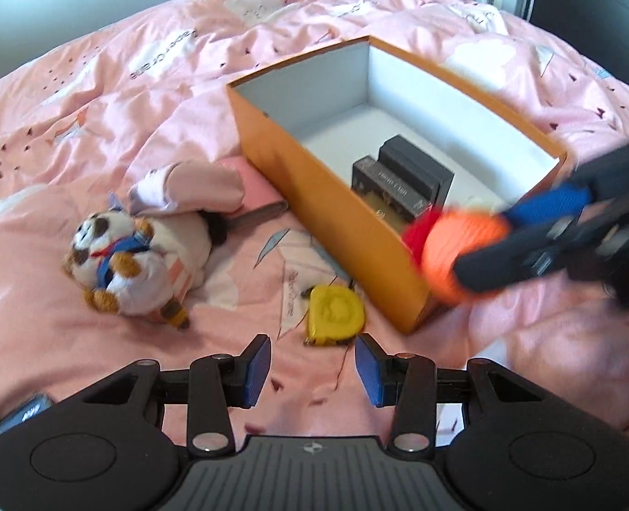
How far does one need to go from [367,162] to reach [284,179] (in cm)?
8.6

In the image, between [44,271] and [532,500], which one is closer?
[532,500]

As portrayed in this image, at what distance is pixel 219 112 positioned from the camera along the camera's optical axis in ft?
1.422

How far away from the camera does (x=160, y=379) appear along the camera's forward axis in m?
0.086

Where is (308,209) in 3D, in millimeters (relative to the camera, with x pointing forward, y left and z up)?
(325, 5, 43)

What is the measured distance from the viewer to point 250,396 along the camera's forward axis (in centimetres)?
9.8

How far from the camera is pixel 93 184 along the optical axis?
0.377 meters

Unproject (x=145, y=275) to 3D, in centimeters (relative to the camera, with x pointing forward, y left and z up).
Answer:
(21.2, 11.4, -1.3)

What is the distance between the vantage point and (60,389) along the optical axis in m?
0.148

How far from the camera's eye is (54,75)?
2.164ft

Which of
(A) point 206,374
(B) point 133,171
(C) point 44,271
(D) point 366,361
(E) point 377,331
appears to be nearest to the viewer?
(A) point 206,374

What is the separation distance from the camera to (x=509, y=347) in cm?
17.7

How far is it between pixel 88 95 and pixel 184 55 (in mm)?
215

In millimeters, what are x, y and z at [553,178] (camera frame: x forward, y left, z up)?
(276, -239, 77)

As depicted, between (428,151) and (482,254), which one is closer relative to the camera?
(482,254)

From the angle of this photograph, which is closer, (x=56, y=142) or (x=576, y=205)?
(x=576, y=205)

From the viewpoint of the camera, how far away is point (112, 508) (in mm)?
37

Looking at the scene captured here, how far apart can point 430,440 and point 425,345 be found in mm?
244

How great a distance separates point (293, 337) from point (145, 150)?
31.3cm

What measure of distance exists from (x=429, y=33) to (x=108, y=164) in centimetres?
53.4

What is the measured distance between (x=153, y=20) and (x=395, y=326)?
821 mm

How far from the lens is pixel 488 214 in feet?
0.466

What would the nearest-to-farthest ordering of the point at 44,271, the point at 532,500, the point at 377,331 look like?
1. the point at 532,500
2. the point at 44,271
3. the point at 377,331
